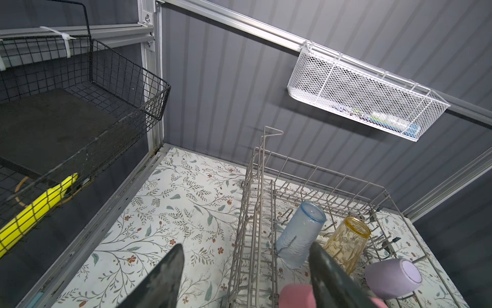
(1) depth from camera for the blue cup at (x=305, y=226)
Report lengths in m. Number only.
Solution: 0.409
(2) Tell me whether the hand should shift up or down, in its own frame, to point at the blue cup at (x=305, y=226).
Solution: down
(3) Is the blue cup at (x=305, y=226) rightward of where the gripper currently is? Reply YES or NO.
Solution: YES.
